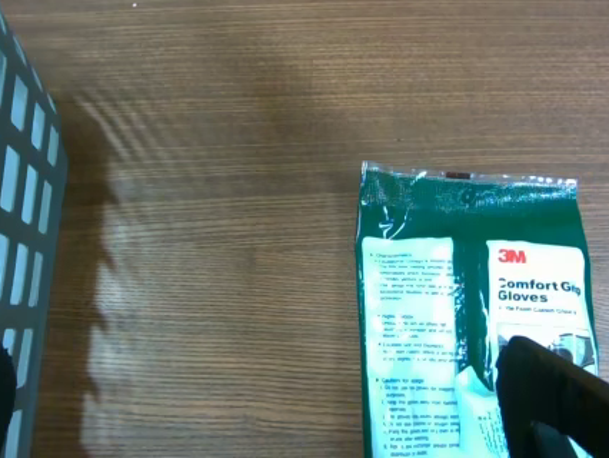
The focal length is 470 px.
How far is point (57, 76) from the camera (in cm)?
31.3
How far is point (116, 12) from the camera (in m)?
0.327
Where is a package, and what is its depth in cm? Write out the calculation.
Location: (471, 245)
Edge pixels: (360, 310), (591, 307)
Span in pixels = √((591 − 360)² + (310 − 307)²) = 231 px
True span ≈ 13.0 cm
Distance from the camera = focal length × true span / span in pixels = 470 × 13.0 / 231 = 26.5 cm
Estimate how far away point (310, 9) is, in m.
0.327
